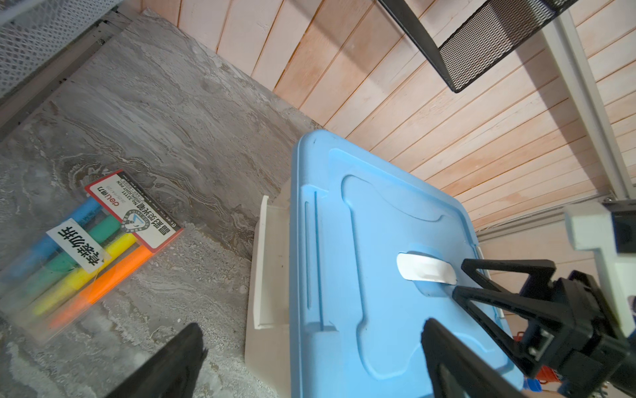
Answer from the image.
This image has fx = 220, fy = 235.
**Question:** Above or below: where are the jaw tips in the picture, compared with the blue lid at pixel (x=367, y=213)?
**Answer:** below

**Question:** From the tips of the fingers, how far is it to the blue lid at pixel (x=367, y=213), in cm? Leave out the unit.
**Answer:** 14.1

